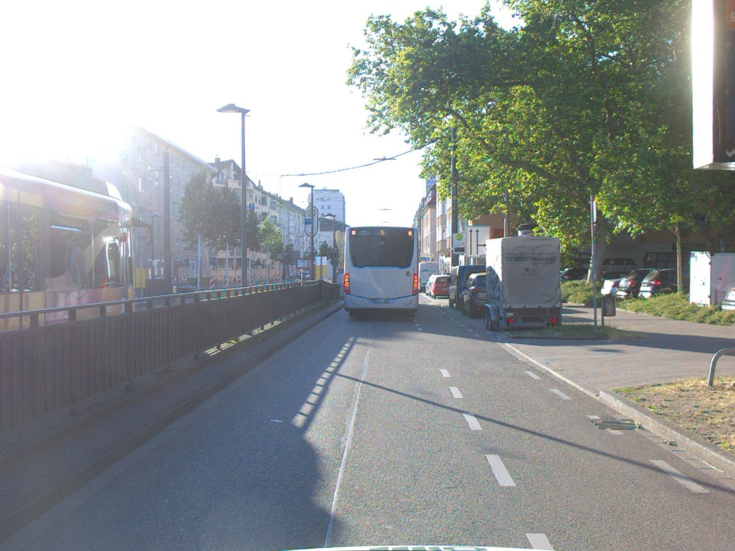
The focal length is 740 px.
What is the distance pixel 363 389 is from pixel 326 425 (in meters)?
2.37

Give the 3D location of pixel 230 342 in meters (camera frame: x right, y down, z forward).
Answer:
(-2.45, 1.14, 13.36)

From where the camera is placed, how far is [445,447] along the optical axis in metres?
6.67

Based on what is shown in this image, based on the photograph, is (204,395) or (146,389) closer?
(146,389)

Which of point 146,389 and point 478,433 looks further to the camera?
point 146,389

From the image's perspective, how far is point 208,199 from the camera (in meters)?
51.1

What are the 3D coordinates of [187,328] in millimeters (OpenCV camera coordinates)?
(-2463, 692, 10217)

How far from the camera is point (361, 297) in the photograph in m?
24.5

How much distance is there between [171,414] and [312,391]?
2.49 metres

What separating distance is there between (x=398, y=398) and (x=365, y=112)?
30.5 m

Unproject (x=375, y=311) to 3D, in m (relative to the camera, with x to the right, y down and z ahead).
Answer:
(0.30, 1.20, 25.81)

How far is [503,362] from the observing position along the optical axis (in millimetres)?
13413

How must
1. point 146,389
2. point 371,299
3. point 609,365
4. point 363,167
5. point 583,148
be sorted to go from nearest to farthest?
point 146,389
point 609,365
point 371,299
point 583,148
point 363,167

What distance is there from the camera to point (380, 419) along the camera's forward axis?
7838 millimetres

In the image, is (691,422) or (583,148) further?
(583,148)

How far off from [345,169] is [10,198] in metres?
34.1

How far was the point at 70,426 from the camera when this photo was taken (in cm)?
621

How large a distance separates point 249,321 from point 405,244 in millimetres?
10467

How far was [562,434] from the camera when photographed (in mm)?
7215

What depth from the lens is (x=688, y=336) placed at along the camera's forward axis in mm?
17390

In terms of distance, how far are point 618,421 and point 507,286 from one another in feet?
39.7

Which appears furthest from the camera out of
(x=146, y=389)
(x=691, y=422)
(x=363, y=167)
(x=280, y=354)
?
(x=363, y=167)

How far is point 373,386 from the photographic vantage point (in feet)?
33.5
